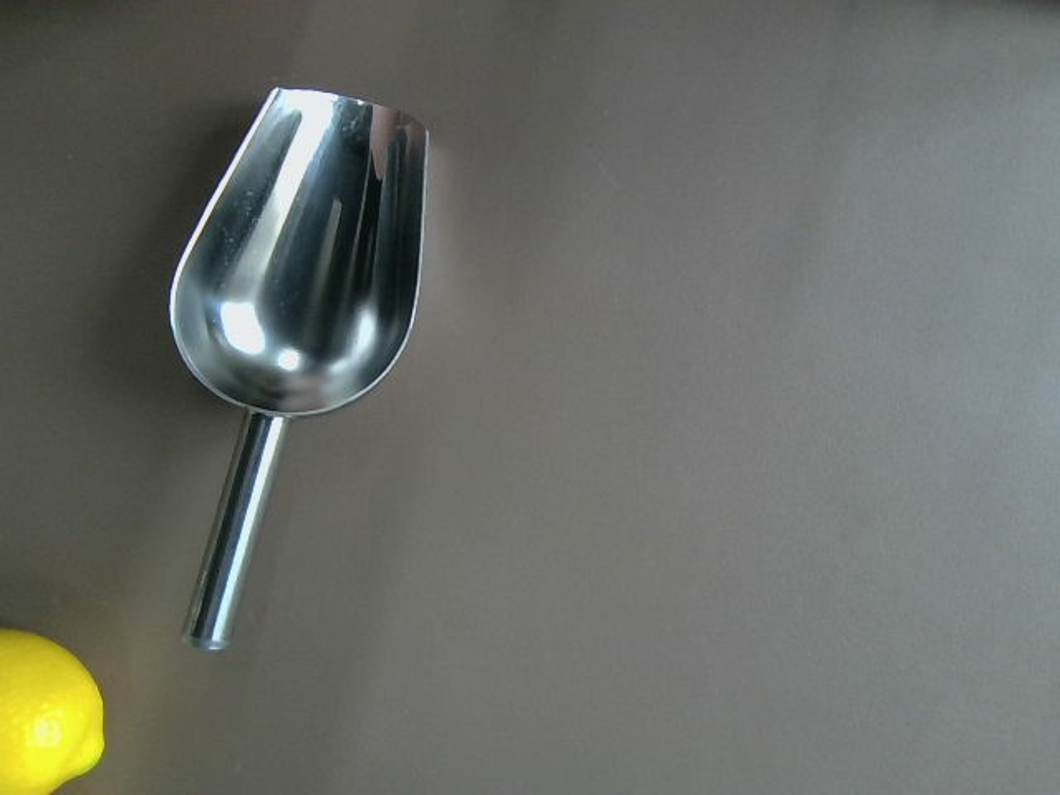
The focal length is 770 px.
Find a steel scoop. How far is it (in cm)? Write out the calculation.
Pixel: (298, 282)
Edges: (169, 310), (346, 405)
Apparent size = sqrt((346 - 169)^2 + (405 - 310)^2) = 201 px
Actual size: about 7.7 cm
Distance from the camera = focal length * actual size / apparent size = 770 * 7.7 / 201 = 29.5 cm
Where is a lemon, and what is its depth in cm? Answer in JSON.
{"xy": [40, 729], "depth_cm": 30.6}
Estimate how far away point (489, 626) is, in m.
0.351
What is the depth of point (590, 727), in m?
0.353
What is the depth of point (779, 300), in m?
0.348
